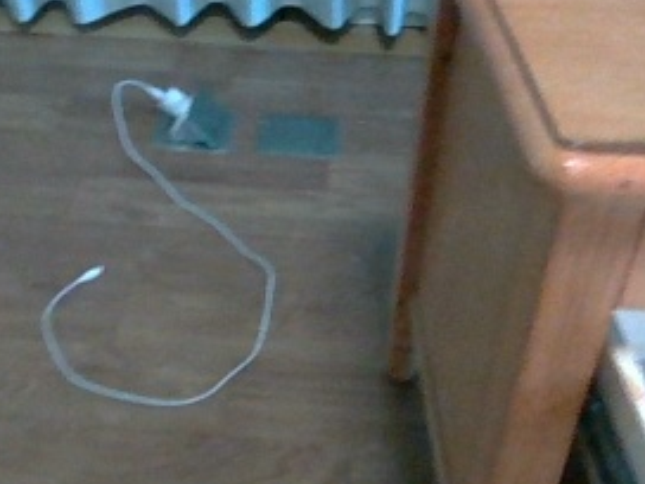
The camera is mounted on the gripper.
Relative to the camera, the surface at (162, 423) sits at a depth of 947 mm.
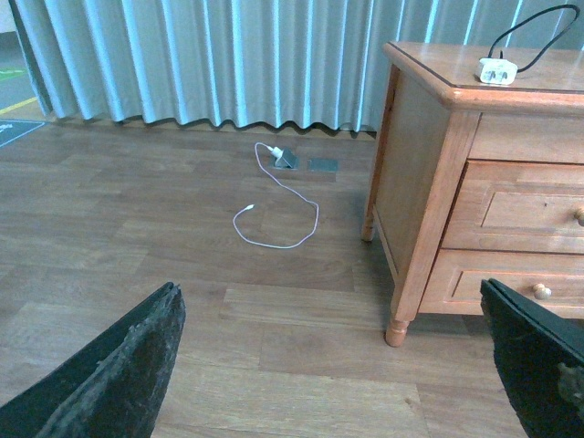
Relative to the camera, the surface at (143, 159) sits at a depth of 1450 mm.
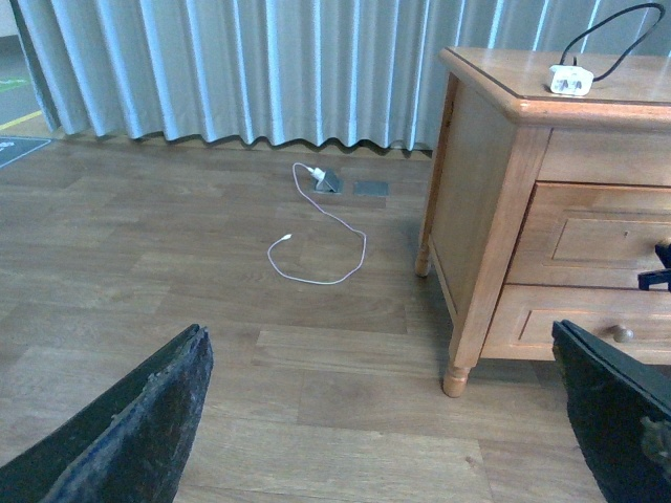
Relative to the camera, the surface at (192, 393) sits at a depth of 92 mm.
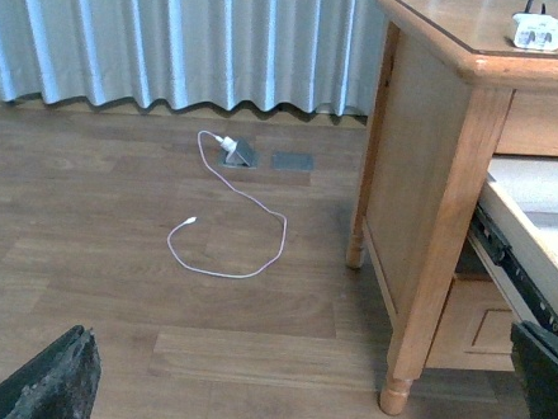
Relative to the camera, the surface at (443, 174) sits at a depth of 532 mm.
